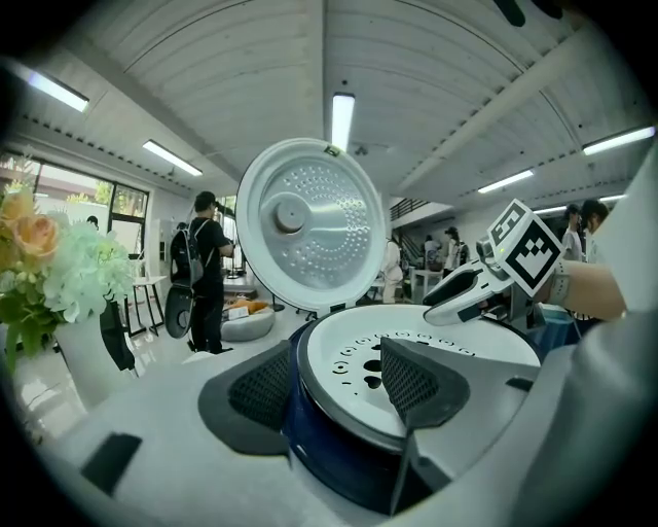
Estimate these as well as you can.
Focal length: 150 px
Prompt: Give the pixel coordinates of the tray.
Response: <452, 345>

